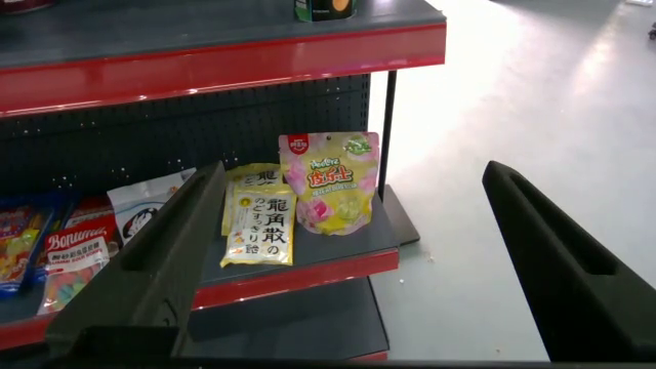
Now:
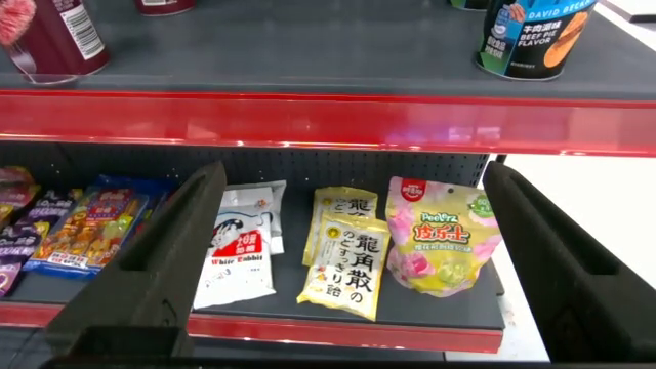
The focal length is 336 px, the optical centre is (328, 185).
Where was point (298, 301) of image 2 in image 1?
[222, 266]
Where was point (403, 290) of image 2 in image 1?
[314, 236]
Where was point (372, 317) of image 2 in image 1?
[289, 263]
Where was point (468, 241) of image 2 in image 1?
[353, 178]
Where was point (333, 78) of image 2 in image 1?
[183, 37]
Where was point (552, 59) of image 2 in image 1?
[340, 5]
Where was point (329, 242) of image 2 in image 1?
[242, 210]
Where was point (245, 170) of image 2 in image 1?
[153, 165]
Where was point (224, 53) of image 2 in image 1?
[90, 33]
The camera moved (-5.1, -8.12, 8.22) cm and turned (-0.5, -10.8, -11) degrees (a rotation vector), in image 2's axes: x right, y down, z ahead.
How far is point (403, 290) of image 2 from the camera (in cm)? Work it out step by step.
Match in image 1: (314, 236)
Lens distortion: small
With the camera's turn undone = (314, 236) rotated by (0.5, 10.8, 11) degrees = (368, 236)
Parallax in y = 236 - 290 = -54 px
Pixels from centre = 236 - 185 = 51 px
Depth = (focal length * move down - pixels from centre * move ahead) / parallax = (336 * (-8.12) - 51 * 8.22) / (-54) = (-2728.32 - 419.22) / (-54) = -3147.54 / (-54) = 58.3 cm
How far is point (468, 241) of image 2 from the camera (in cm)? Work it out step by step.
Match in image 1: (353, 178)
Lens distortion: small
With the camera's turn undone = (353, 178) rotated by (0.5, 10.8, 11) degrees = (419, 186)
Parallax in y = 186 - 241 = -55 px
Pixels from centre = 186 - 185 = 1 px
Depth = (focal length * move down - pixels from centre * move ahead) / parallax = (336 * (-8.12) - 1 * 8.22) / (-55) = (-2728.32 - 8.22) / (-55) = -2736.54 / (-55) = 49.8 cm
